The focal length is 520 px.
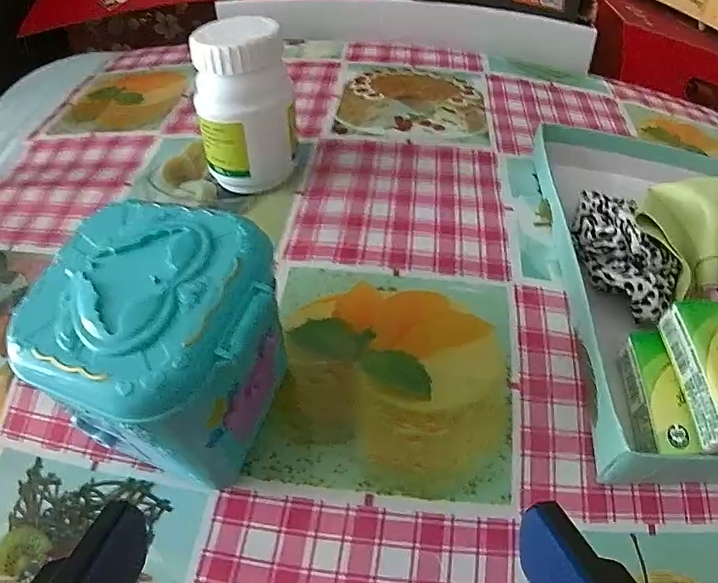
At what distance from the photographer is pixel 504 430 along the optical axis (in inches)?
8.33

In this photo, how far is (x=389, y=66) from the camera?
427 mm

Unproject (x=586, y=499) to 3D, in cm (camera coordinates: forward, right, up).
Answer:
(19.0, 9.6, -8.3)

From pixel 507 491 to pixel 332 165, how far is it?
230 millimetres

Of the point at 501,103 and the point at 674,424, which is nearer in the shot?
the point at 674,424

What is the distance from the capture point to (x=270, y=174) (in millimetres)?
310

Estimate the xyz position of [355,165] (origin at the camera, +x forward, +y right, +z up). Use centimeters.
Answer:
(33.6, -0.2, 8.3)

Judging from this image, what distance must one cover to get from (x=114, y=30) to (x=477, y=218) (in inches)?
25.48

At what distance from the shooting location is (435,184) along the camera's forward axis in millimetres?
324

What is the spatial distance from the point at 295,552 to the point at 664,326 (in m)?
0.182

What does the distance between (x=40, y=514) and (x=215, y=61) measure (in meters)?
0.237

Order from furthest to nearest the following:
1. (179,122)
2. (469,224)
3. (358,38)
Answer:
(358,38) > (179,122) > (469,224)

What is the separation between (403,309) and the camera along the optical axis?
25.4 cm

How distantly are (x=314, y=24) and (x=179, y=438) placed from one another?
49.1 centimetres

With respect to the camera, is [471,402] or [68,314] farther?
[471,402]

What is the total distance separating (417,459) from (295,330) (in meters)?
0.085

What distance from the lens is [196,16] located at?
62.6 cm

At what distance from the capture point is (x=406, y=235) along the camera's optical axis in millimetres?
290

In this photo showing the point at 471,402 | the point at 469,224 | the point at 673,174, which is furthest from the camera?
the point at 673,174

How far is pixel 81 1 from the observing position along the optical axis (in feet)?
1.772

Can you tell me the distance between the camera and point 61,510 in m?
0.184

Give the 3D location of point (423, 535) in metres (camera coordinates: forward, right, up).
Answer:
(0.182, 0.026, -0.092)

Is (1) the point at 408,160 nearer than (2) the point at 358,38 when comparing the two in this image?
Yes
